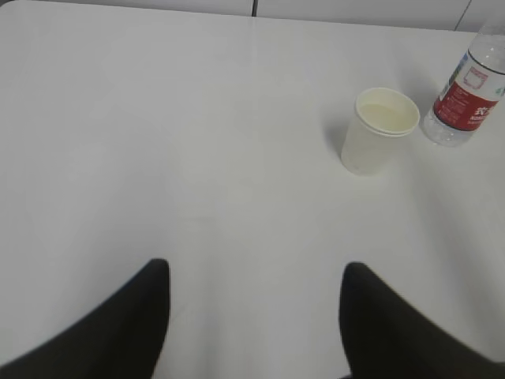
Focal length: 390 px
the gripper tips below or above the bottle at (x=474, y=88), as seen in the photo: below
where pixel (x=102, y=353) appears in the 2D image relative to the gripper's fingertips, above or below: below
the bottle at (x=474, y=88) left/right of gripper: right
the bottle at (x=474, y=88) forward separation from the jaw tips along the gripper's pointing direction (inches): 13
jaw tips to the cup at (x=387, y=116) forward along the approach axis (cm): 31
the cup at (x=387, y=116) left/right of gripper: right
